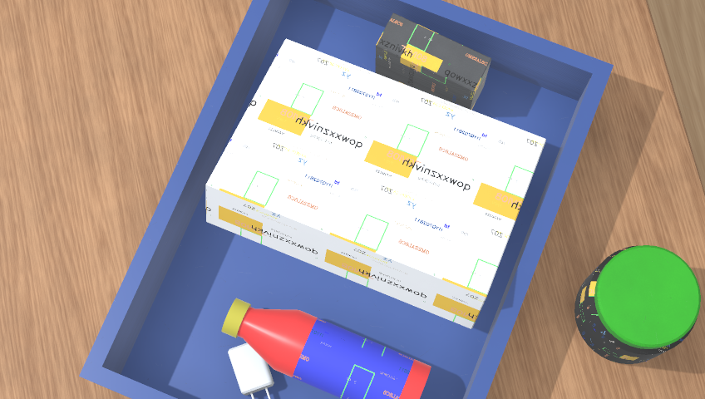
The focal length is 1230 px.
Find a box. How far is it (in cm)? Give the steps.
Pixel: (431, 62)
Edge pixels: (378, 40), (482, 88)
Apparent span = sqrt((482 - 378)**2 + (88 - 40)**2) = 115 px
Real span ~ 9.5 cm
Depth = focal length * real span / apparent span = 1230 * 9.5 / 115 = 101.6 cm
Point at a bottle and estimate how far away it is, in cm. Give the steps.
Pixel: (326, 354)
Edge pixels: (311, 385), (336, 326)
Apparent span = sqrt((336 - 311)**2 + (385 - 326)**2) = 64 px
Real span ~ 5.2 cm
Depth = focal length * real span / apparent span = 1230 * 5.2 / 64 = 99.9 cm
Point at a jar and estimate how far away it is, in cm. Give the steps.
Pixel: (638, 304)
Edge pixels: (612, 253), (662, 353)
Apparent span = sqrt((662 - 612)**2 + (353 - 253)**2) = 112 px
Real span ~ 8.7 cm
Depth = focal length * real span / apparent span = 1230 * 8.7 / 112 = 95.5 cm
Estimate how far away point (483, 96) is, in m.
1.09
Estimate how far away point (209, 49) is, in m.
1.11
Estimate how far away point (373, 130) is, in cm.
100.8
